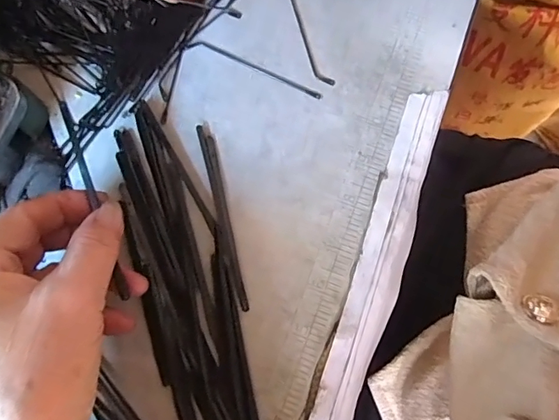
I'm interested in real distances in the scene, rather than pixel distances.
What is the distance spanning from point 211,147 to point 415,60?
134 mm

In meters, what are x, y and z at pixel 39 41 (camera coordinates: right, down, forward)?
(-0.146, -0.102, 0.285)

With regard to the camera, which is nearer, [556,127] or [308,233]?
[308,233]

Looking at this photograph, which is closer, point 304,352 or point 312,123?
point 304,352

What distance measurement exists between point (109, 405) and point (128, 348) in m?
0.028

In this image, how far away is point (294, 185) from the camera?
26.5 cm

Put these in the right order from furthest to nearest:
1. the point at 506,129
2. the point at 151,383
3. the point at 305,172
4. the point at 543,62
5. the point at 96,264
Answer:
1. the point at 506,129
2. the point at 543,62
3. the point at 305,172
4. the point at 151,383
5. the point at 96,264

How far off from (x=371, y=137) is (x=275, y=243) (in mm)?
83

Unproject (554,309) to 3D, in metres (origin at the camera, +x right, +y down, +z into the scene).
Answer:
(0.124, 0.045, 0.214)

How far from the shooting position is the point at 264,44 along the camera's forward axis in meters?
0.287

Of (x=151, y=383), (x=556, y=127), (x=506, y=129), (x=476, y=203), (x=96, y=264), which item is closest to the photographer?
(x=96, y=264)

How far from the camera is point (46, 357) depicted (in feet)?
0.548

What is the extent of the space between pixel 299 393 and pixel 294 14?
22.0 cm

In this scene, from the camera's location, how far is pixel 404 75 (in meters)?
0.282

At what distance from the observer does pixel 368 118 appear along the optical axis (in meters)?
0.275

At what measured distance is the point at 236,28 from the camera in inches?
11.37

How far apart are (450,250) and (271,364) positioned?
235 millimetres

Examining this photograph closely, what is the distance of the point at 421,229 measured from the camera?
42.7cm

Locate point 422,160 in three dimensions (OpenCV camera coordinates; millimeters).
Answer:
(81, -28, 269)

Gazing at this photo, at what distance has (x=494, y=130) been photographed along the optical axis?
2.358 ft

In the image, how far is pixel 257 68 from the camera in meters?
0.283

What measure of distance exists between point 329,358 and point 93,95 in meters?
0.199

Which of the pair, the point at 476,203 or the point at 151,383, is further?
the point at 476,203
